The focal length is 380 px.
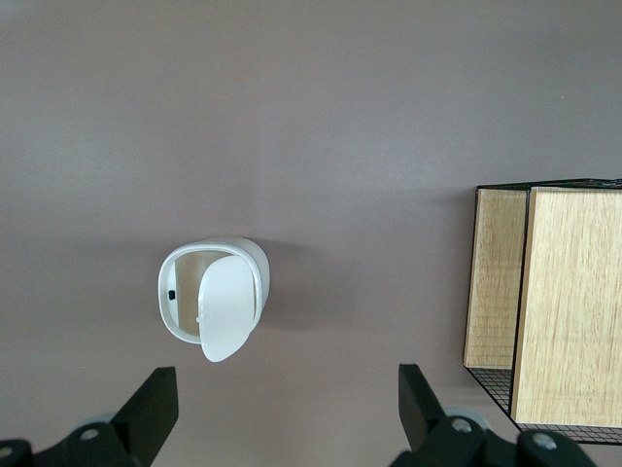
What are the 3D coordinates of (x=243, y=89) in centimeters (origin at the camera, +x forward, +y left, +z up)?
(57.9, 11.2, 22.5)

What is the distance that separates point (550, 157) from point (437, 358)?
1.213 ft

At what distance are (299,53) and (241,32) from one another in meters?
0.095

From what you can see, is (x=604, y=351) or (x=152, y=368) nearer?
(x=604, y=351)

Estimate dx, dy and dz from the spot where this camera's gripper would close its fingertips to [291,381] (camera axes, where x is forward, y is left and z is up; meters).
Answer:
(0.472, 0.031, -0.195)

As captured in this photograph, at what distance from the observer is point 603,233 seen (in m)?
0.422

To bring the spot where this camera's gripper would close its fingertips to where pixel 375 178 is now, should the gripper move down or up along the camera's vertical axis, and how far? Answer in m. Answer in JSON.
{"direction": "up", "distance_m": 0.141}

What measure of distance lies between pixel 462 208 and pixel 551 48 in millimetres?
277

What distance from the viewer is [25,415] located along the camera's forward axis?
0.638 metres

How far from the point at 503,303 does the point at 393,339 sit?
0.603ft

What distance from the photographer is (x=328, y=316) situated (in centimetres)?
61.5

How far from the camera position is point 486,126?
0.581 m

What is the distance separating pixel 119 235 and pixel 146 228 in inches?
1.86

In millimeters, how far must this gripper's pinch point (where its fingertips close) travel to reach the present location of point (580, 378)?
449

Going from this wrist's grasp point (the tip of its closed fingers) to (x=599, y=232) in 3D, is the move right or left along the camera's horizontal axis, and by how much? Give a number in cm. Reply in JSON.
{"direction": "right", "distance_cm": 33.3}

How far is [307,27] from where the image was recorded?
0.569 meters

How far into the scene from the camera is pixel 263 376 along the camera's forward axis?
627mm

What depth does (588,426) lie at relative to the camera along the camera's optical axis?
1.576ft

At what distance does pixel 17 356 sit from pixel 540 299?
2.627 feet

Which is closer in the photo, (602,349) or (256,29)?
(602,349)

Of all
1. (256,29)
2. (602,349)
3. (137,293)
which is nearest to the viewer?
(602,349)

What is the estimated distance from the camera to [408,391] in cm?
11.9

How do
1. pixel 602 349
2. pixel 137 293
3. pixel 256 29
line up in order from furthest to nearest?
1. pixel 137 293
2. pixel 256 29
3. pixel 602 349

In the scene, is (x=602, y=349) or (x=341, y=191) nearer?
(x=602, y=349)

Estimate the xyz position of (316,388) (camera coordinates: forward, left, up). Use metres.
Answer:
(0.628, -0.002, -0.260)

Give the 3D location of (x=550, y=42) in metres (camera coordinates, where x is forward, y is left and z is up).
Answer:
(0.567, -0.360, 0.293)

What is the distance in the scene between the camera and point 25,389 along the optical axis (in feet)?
2.079
